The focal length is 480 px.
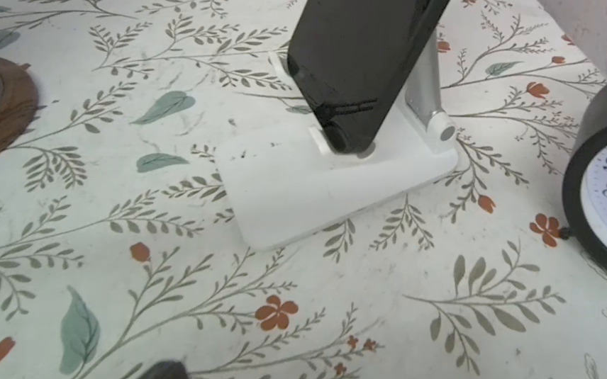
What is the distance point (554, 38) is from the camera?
0.312 m

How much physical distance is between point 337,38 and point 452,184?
0.306ft

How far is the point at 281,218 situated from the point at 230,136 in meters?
0.066

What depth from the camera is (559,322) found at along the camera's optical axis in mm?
186

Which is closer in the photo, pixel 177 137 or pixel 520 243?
pixel 520 243

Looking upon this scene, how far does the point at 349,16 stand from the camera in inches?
7.36

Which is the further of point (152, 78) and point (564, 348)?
point (152, 78)

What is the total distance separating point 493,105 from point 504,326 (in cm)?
13.3

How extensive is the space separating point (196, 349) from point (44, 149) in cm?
13.1

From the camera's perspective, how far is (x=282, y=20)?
33.6 cm

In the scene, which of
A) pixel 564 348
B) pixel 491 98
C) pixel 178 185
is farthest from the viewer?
pixel 491 98

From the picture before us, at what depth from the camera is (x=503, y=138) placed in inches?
9.91

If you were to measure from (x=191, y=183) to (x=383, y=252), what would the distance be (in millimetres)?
97

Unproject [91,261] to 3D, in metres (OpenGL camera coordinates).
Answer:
(-0.081, -0.024, -0.224)

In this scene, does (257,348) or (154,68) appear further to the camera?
(154,68)

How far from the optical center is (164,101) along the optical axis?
0.284m

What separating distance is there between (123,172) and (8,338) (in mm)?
75

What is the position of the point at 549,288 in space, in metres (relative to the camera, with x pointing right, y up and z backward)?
(0.107, -0.041, -0.196)

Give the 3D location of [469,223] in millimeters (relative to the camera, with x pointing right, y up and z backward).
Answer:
(80, -15, -220)

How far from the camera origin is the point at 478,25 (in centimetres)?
32.7

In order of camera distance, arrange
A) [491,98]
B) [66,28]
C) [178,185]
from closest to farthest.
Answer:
[178,185] → [491,98] → [66,28]

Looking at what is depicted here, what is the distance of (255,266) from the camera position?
0.216 meters

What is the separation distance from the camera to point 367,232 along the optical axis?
0.221 m
